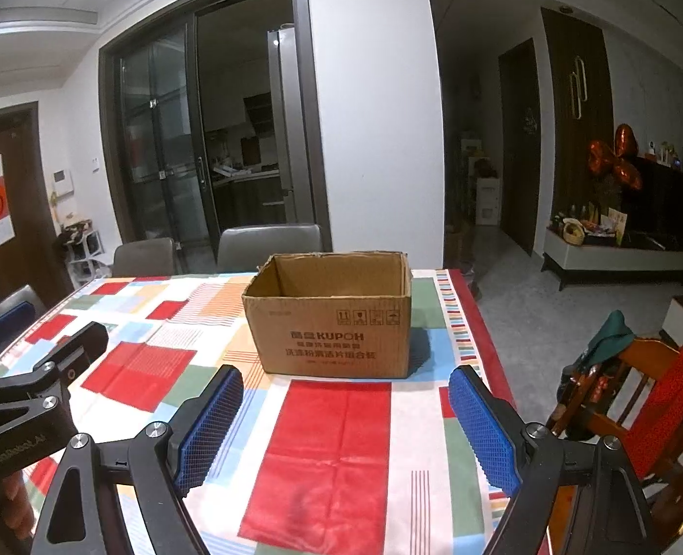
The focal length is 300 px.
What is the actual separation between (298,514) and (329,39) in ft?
5.512

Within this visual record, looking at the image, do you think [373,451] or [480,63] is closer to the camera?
[373,451]

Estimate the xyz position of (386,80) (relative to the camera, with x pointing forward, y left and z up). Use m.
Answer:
(1.206, -0.209, 0.943)

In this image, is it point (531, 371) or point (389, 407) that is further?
point (531, 371)

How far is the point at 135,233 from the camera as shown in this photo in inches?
74.23

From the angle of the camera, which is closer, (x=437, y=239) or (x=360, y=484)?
(x=360, y=484)

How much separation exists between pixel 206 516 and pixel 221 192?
3.689 meters

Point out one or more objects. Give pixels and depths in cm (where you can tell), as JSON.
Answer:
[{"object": "open brown cardboard box", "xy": [332, 322], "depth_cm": 40.5}, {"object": "wooden chair", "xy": [635, 406]}, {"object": "table", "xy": [468, 317], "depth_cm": 56.7}]

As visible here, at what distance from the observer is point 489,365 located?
0.436 metres

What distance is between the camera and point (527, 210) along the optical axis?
8.267 feet

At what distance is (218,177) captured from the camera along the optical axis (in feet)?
11.265

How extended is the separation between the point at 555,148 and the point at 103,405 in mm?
2890

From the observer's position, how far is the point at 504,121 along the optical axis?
9.019ft

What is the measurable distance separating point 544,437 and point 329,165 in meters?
1.510

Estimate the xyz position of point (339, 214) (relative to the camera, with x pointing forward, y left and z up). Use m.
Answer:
(1.552, 0.012, 0.330)

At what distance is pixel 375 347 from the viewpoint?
0.415 meters

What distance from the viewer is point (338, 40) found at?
1135 millimetres

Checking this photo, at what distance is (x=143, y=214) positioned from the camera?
1.821 metres
